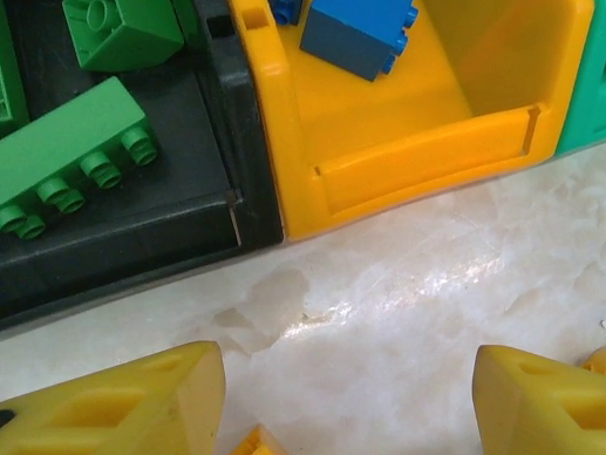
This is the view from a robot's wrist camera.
Tracing a straight line with your finger from the blue lego seen at [361, 12] toward the green lego seen at [36, 171], do you move right or left?
left
Would the green lego seen at [36, 171] have to shift left in the image to move horizontally toward the blue lego seen at [361, 12]?
no
In a left-to-right mirrored copy of this picture, which half holds the part of the orange bin seen at [471, 106]: right or left?
left
